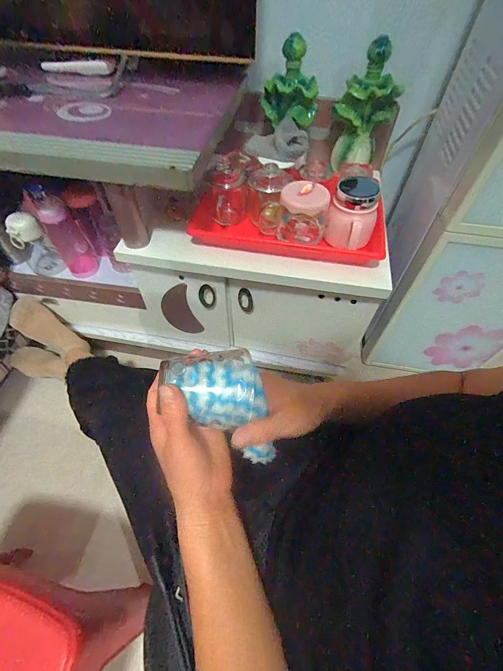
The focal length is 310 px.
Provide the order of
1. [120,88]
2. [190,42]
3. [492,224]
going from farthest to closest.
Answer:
1. [120,88]
2. [190,42]
3. [492,224]

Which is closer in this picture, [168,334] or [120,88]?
[120,88]

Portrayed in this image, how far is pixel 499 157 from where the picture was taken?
1.477ft

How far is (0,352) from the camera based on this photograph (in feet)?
2.557

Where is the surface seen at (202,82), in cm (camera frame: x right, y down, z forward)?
(-10.5, -53.5, 65.8)

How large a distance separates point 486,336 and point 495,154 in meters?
0.456

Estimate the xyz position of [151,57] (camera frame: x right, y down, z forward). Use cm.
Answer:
(-20.3, -56.2, 62.9)

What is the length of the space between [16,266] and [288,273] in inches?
27.63

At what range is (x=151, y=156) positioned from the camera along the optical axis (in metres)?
0.463

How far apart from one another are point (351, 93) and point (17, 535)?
1192 millimetres

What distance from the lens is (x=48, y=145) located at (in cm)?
47.6

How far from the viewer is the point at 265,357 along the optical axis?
846mm

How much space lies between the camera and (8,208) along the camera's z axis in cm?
70.3

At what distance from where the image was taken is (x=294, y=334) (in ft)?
2.543

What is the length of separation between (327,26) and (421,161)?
0.337 m

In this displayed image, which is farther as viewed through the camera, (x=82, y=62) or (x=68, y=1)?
(x=82, y=62)

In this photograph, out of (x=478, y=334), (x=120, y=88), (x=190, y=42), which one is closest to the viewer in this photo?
(x=190, y=42)

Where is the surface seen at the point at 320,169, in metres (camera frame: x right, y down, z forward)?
(0.142, -0.340, 0.637)

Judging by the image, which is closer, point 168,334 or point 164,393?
point 164,393

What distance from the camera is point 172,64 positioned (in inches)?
24.89

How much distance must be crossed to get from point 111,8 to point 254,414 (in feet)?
2.566

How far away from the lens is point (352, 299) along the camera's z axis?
0.616 m

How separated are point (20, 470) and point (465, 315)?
1130mm
